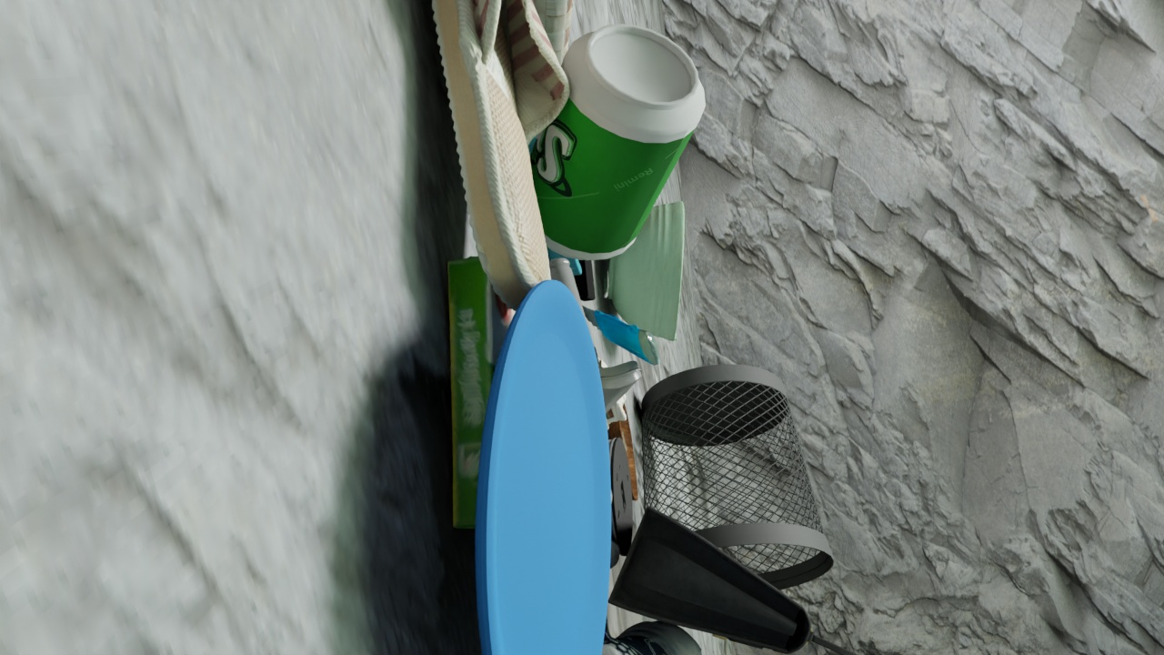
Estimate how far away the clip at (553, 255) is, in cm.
64.2
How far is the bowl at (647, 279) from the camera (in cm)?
90.0
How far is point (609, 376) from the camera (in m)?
0.58
